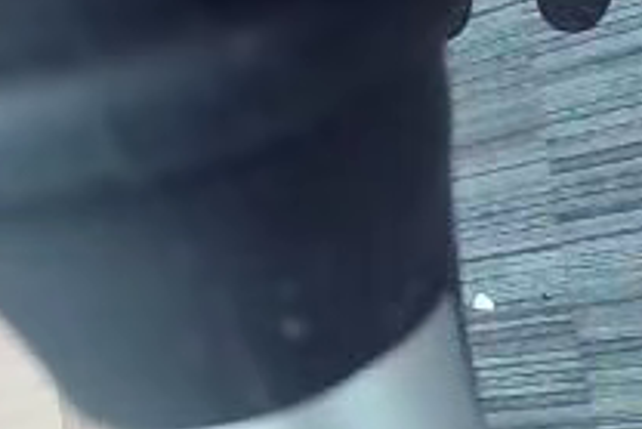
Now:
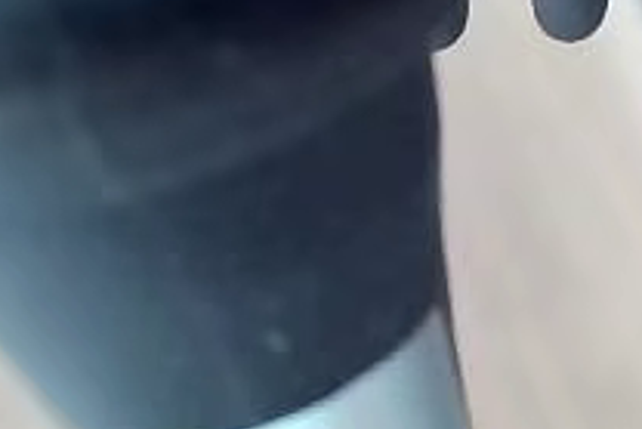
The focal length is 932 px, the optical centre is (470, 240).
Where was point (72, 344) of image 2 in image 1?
on the gripper
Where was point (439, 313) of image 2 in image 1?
on the gripper
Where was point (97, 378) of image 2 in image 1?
on the gripper
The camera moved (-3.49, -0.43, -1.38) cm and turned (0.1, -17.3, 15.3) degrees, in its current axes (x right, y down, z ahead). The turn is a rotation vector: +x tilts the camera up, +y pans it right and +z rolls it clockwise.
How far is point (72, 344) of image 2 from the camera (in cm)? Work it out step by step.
Same point in image 1: it moves with the camera, so can't triangulate
Depth ≈ 7.0 cm
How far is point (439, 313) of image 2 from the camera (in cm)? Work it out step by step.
Same point in image 1: it moves with the camera, so can't triangulate
Depth ≈ 8.6 cm
